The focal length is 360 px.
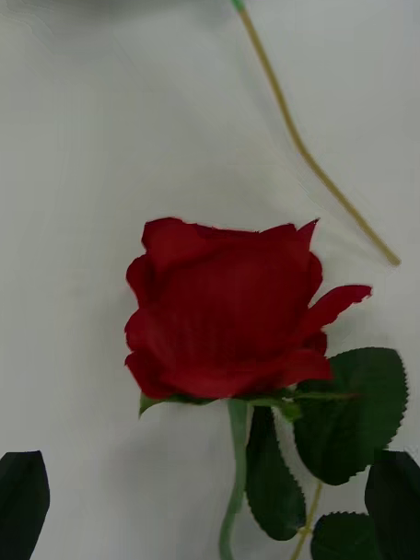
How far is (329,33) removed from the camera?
0.630 ft

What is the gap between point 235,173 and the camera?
178mm

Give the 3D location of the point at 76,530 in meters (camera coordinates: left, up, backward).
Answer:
(0.058, -0.109, -0.154)

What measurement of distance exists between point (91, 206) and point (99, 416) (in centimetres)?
9.6

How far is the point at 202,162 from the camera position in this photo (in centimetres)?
17.6

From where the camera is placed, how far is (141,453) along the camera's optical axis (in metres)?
0.16

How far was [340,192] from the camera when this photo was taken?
7.26 inches

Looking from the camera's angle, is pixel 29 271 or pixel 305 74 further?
pixel 305 74

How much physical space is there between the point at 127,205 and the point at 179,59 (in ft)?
0.26

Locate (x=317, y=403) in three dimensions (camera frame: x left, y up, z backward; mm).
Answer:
(-51, -59, -172)

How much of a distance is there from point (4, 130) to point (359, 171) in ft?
0.57

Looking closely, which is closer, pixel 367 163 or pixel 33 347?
pixel 33 347

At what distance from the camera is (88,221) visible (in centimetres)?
16.7

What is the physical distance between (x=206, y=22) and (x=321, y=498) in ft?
0.80

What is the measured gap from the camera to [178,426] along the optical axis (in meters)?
0.16

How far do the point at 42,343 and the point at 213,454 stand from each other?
0.09 meters

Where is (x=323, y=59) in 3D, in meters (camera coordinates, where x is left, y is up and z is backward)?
(-0.060, 0.117, -0.190)

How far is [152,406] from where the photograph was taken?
6.41 inches

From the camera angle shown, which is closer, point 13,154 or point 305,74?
point 13,154

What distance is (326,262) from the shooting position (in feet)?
0.59
